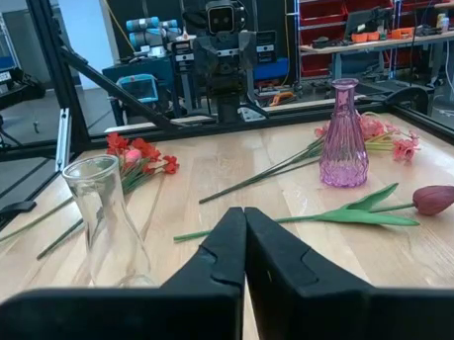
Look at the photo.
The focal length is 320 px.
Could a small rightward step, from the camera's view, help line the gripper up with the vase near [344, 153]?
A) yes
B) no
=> A
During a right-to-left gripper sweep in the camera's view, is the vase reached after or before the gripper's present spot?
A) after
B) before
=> B
